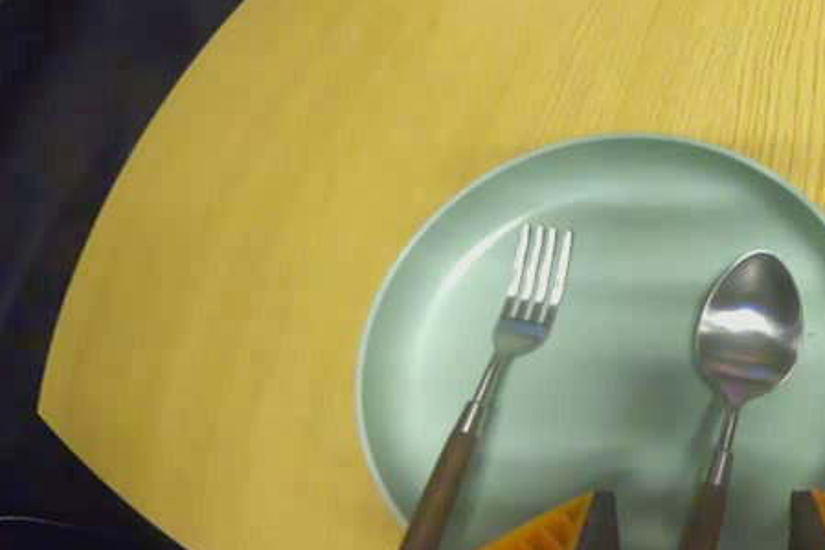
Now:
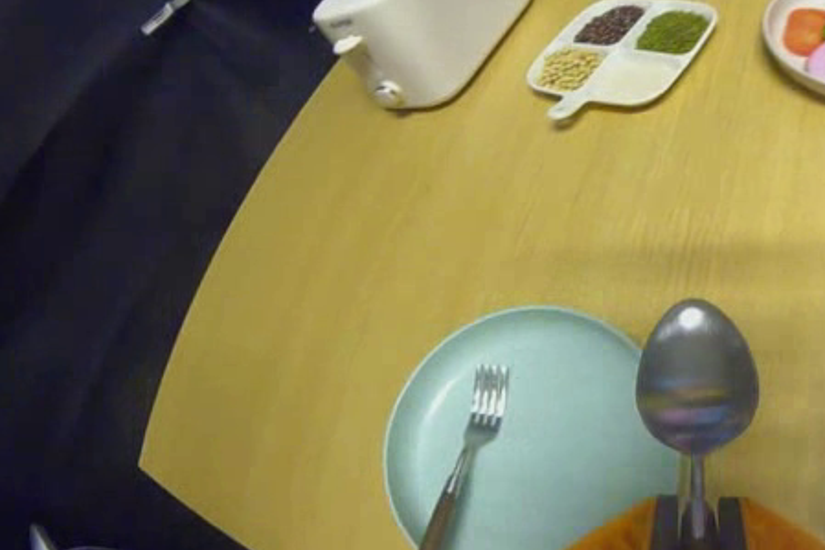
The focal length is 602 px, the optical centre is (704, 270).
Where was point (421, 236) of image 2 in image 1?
[422, 76]
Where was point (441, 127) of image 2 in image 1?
out of view
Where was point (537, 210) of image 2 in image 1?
[593, 40]
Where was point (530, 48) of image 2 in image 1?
out of view
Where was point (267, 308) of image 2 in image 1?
[202, 183]
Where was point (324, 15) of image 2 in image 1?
out of view
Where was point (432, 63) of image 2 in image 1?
out of view
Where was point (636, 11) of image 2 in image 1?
out of view
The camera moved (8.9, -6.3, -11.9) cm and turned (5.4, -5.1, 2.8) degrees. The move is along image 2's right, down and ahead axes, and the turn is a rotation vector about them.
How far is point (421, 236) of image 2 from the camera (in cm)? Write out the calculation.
In image 1: (422, 76)
Lens distortion: too large to triangulate
Depth ≈ 46.9 cm
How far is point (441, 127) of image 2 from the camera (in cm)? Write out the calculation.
In image 1: out of view, so can't triangulate
Depth ≈ 54.5 cm
